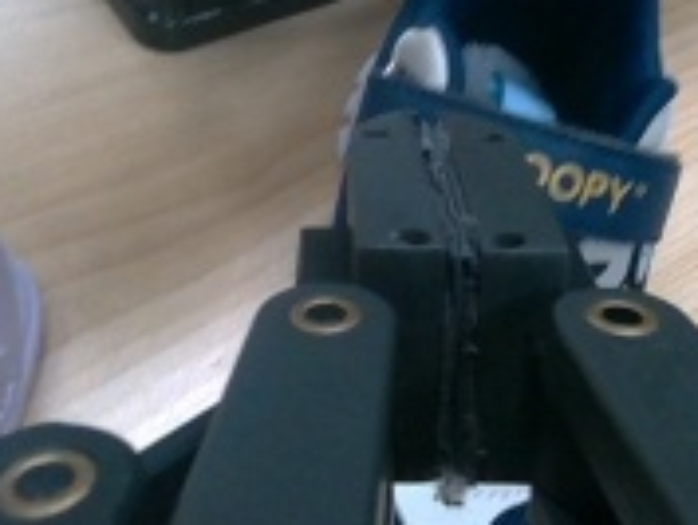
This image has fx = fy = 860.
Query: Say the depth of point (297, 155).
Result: 277 millimeters
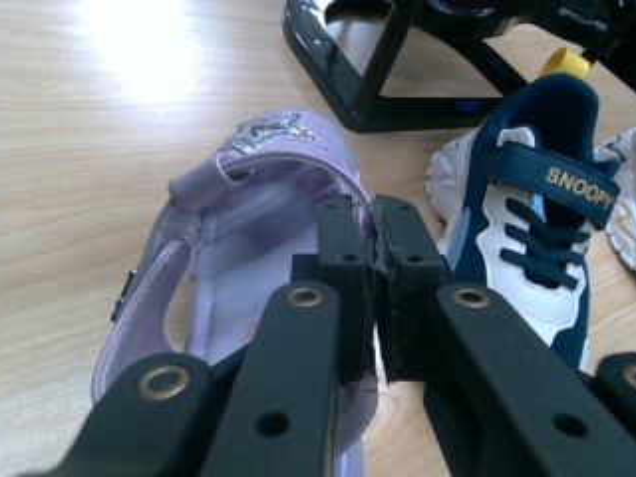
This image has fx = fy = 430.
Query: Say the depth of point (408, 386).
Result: 208 millimeters
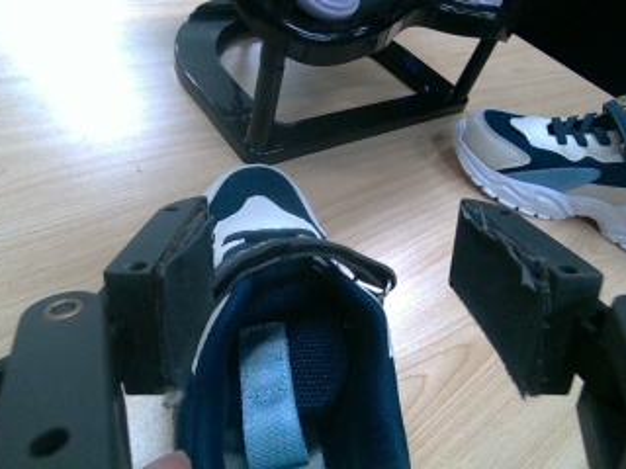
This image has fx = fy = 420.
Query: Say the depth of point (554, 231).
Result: 352 millimeters
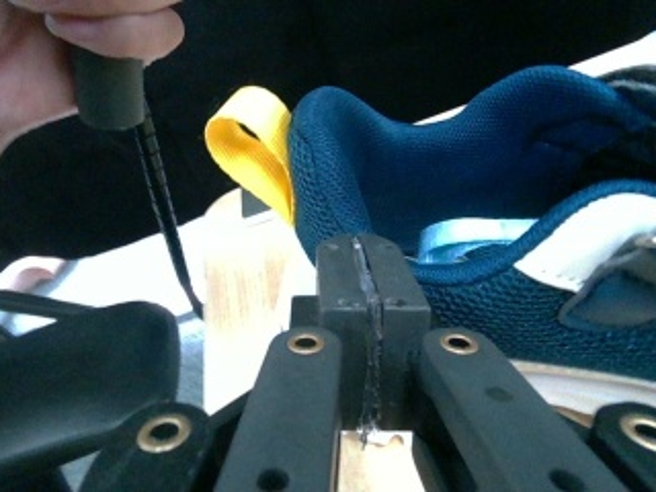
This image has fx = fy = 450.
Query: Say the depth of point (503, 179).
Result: 149 millimeters
